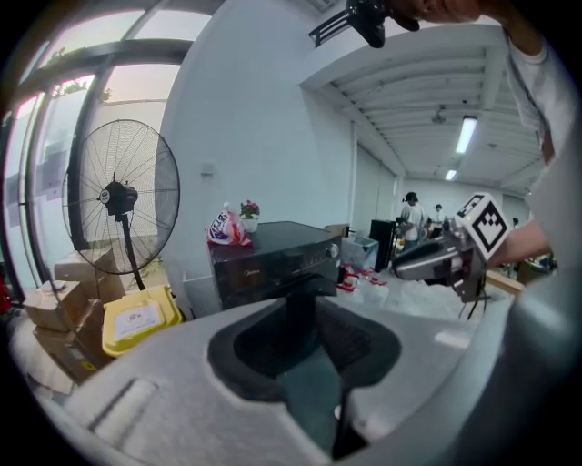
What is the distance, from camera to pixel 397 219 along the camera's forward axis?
287.7 centimetres

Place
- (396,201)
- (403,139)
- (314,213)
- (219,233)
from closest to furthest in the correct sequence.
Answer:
(219,233) → (314,213) → (403,139) → (396,201)

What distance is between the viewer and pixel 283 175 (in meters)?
1.21

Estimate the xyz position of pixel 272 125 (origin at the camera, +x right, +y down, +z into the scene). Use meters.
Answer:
(-0.199, -0.936, 1.026)

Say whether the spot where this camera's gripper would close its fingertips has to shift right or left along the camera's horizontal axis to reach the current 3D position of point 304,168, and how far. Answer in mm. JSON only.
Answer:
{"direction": "right", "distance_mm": 88}

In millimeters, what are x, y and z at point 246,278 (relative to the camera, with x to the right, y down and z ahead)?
(-143, 141, 384)

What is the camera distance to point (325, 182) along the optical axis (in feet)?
5.21

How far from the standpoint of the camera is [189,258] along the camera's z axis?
841 mm

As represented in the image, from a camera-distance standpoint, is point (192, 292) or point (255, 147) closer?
point (192, 292)

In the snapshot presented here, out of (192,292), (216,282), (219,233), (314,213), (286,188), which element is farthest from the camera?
(314,213)

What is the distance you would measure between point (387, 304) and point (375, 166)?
291.3 cm

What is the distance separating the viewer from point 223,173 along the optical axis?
895mm

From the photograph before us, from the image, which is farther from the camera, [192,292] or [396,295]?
[396,295]

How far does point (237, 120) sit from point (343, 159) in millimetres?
1461

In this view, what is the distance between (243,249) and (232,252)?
39mm

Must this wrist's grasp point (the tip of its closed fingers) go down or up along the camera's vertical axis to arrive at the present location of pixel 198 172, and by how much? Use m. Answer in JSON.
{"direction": "up", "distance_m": 0.456}

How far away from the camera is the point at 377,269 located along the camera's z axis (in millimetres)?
2431

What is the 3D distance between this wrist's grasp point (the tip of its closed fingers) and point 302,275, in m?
0.42

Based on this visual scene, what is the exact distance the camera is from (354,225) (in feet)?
8.12

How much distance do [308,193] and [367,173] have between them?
1.96 metres

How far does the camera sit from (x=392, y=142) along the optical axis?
2434mm

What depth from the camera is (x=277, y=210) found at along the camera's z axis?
1244 millimetres

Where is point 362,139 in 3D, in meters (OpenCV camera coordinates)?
(1.257, -1.705, 2.129)

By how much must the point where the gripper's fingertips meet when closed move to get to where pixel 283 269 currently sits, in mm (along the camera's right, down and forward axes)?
(-48, 80, 345)

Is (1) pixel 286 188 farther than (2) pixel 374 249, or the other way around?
(2) pixel 374 249

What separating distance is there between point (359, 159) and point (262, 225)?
242.3 centimetres

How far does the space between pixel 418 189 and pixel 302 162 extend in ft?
17.84
